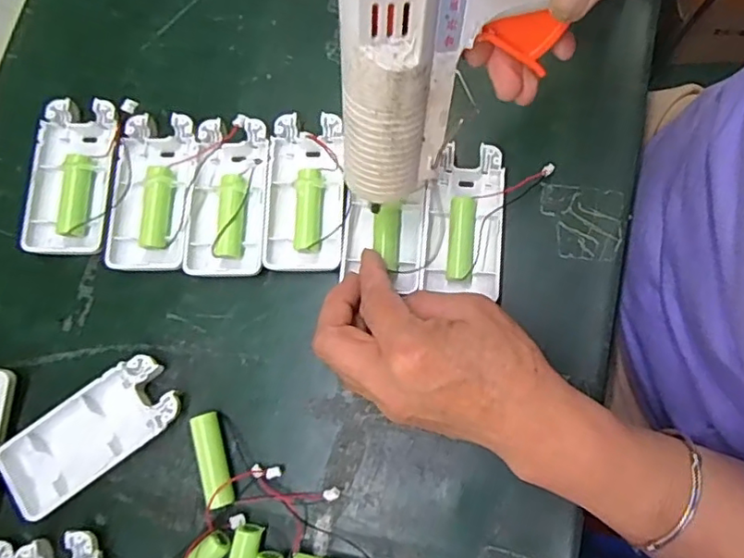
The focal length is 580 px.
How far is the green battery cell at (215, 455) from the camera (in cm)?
31.4
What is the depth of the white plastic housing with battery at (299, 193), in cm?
34.3
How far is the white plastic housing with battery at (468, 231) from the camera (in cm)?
33.7
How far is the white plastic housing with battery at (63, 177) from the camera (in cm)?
34.4
